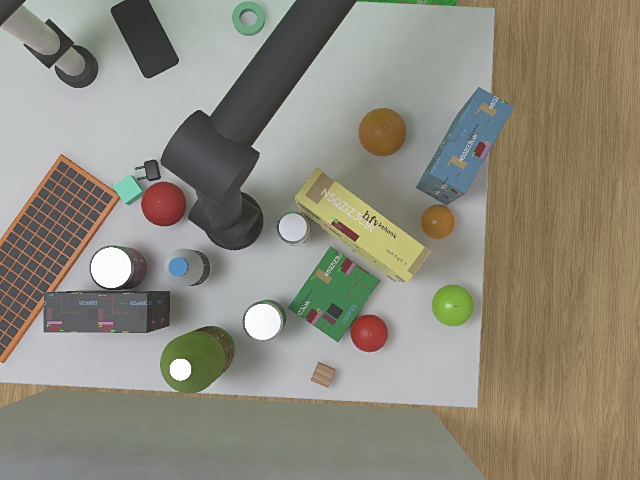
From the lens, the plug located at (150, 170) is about 1.52 m away.
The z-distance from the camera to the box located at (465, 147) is 1.32 m.
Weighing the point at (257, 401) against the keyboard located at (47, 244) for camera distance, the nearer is the keyboard located at (47, 244).
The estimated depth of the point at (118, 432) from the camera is 1.70 m.
